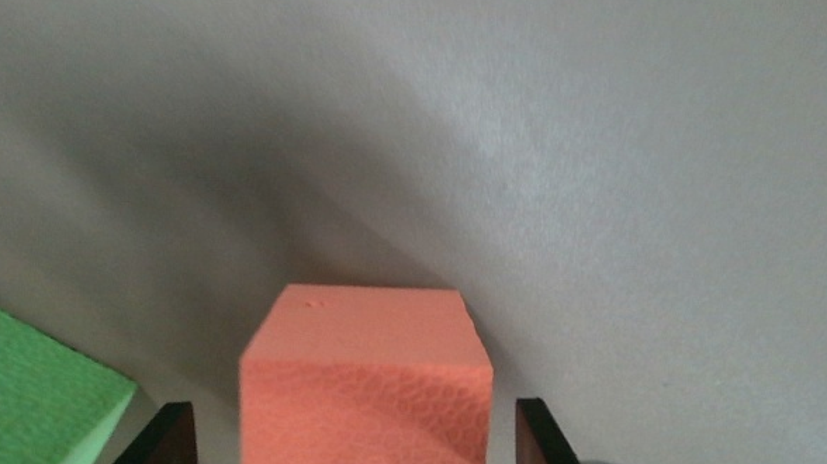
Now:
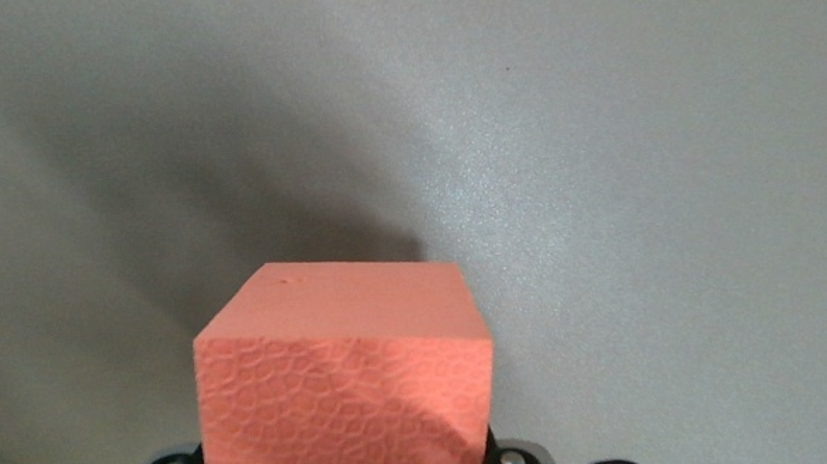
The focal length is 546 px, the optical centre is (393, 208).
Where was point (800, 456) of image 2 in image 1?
out of view
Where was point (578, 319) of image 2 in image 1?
[580, 82]
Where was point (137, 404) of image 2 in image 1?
[113, 220]
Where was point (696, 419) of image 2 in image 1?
[726, 187]
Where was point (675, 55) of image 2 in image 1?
out of view
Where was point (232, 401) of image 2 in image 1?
moved
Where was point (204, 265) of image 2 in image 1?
[165, 59]
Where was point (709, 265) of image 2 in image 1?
[725, 4]
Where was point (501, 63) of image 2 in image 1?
out of view
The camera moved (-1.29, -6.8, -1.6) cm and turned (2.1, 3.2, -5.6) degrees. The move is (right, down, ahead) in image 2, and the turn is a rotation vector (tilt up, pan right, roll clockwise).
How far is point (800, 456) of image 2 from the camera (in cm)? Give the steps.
In image 1: out of view, so can't triangulate
Depth ≈ 20.2 cm
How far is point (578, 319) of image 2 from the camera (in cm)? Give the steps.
In image 1: (580, 82)
Lens distortion: small
With the camera's turn undone = (580, 82) rotated by (-2.1, -3.2, 5.6) degrees = (555, 122)
Parallax in y = 122 − 319 = -197 px
Pixels from centre = 122 − 208 = -86 px
Depth = (focal length × move down − pixels from centre × move ahead) ÷ parallax = (546 × (-6.8) − (-86) × (-1.6)) ÷ (-197) = (-3712.8 − 137.6) ÷ (-197) = -3850.4 ÷ (-197) = 19.5 cm
